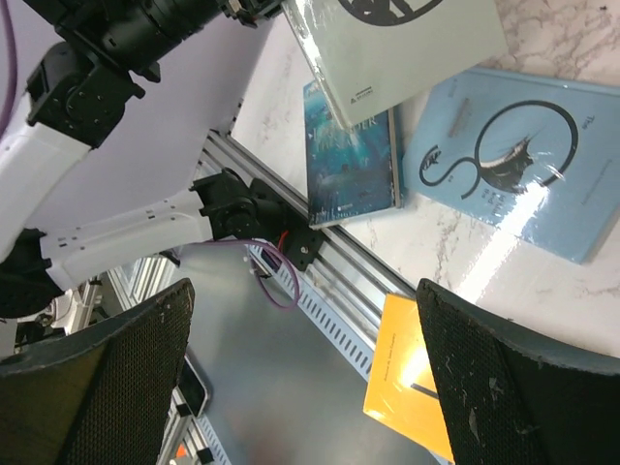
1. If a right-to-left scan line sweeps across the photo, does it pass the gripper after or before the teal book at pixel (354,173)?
after
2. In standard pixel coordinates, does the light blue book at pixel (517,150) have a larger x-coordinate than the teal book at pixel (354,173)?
yes
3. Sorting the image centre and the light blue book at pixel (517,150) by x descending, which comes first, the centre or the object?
the object
